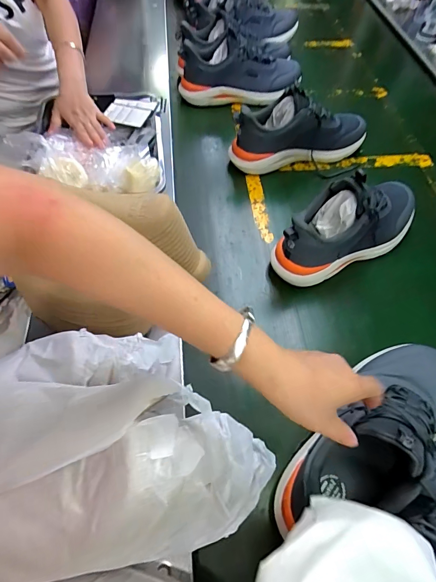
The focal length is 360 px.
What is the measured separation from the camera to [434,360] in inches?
19.27

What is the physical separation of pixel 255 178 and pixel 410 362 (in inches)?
19.66

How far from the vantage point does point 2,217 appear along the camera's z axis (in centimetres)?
20.2

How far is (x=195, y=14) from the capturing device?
102.3cm

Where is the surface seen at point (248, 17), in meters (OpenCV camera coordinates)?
(0.086, -0.784, 1.023)

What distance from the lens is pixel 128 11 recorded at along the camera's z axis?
147.1 centimetres

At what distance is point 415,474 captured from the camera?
373 millimetres

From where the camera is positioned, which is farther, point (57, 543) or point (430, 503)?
point (430, 503)

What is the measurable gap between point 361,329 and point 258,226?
276 mm

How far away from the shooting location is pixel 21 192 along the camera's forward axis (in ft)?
0.698

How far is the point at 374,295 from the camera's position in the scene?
661 mm

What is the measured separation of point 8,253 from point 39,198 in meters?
0.039

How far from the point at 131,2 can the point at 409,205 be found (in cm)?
141.9

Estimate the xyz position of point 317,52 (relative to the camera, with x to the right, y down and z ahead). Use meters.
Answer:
(0.340, -0.812, 1.217)

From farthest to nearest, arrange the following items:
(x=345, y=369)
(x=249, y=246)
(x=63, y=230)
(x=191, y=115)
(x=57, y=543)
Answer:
(x=191, y=115) → (x=249, y=246) → (x=345, y=369) → (x=57, y=543) → (x=63, y=230)

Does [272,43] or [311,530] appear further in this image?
[272,43]

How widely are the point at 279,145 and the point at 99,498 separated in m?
0.709

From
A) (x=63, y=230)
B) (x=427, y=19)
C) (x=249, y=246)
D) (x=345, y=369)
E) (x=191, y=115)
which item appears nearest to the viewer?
(x=63, y=230)

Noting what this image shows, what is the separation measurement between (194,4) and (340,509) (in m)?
1.233

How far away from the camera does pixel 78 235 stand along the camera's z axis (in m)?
0.224

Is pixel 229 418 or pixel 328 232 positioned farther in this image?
pixel 328 232

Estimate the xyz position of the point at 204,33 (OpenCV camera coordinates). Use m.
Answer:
(-0.037, -0.687, 0.954)

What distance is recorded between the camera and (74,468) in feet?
0.921
